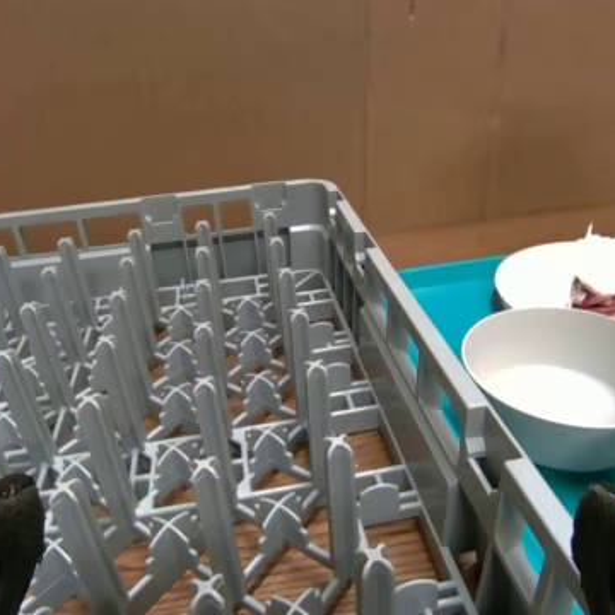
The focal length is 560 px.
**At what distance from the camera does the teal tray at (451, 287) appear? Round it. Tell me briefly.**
It's 51 cm away.

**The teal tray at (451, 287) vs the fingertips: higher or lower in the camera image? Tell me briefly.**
The teal tray at (451, 287) is higher in the camera image.

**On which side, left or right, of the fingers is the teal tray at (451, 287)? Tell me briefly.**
Hmm, right.

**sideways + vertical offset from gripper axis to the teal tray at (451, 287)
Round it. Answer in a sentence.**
Move the gripper 13 cm to the right and 13 cm down.

